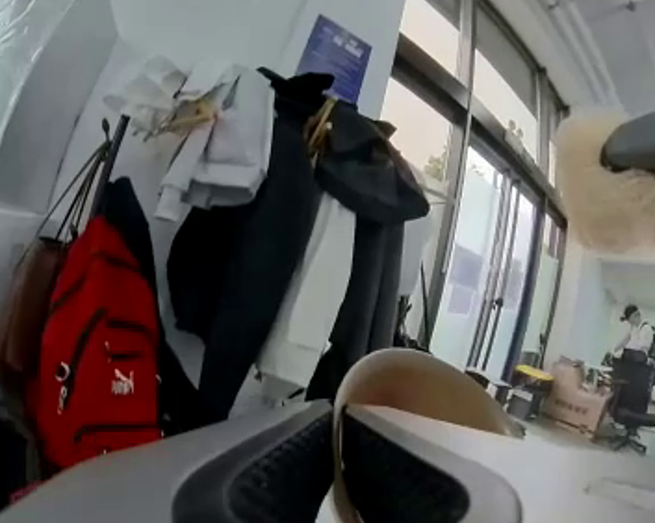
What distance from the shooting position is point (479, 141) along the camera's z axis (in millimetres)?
2255

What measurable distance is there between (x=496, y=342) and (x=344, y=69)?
273.8 centimetres

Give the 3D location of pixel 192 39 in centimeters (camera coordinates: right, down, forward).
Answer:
(-51.4, -84.4, 83.7)

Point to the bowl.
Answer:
[412, 381]

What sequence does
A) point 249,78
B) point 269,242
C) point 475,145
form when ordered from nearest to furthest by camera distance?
1. point 269,242
2. point 249,78
3. point 475,145

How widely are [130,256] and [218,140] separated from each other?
0.350 metres

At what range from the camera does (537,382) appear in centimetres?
259.2

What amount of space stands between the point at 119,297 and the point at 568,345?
15.235ft

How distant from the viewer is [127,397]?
0.467 meters

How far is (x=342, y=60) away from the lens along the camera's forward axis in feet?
3.716

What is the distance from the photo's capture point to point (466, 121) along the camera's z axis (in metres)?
2.027

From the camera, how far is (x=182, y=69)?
57.9 centimetres

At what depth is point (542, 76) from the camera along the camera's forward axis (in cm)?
313.1

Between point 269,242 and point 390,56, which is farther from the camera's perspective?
point 390,56

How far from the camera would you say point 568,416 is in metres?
2.397

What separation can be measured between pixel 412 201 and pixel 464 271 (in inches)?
67.22

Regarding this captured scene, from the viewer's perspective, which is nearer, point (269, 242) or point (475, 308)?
point (269, 242)

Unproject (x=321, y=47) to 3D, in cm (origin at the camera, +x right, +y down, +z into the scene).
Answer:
(-2.7, -96.9, 108.3)
